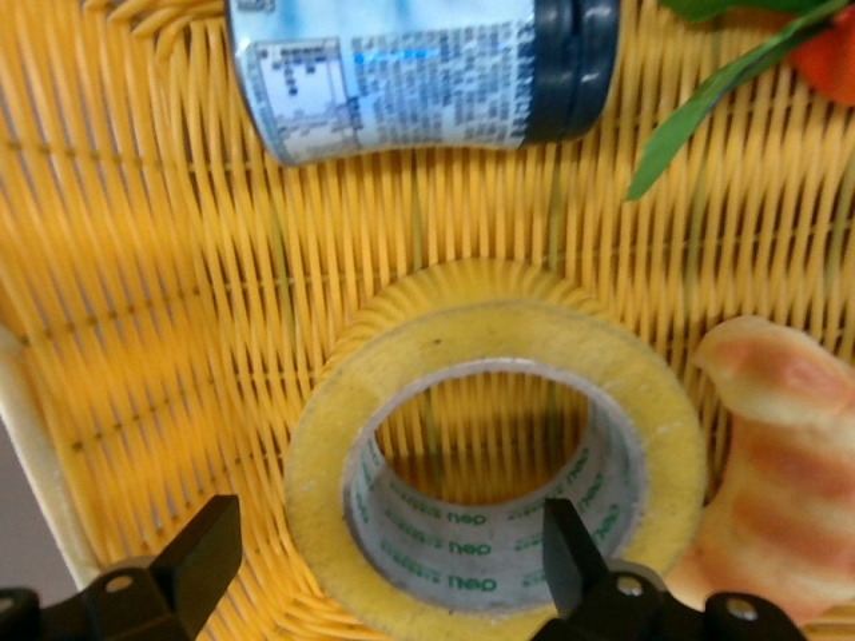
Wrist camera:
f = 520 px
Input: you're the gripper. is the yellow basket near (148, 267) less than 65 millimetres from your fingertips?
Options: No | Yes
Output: No
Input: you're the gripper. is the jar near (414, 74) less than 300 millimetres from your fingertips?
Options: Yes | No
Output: Yes
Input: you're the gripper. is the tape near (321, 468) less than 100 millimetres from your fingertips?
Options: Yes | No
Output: Yes
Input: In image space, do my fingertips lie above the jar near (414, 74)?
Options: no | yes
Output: no
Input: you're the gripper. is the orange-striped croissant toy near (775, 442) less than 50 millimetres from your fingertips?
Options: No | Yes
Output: No
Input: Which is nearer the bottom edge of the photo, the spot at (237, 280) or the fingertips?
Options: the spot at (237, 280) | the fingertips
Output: the fingertips
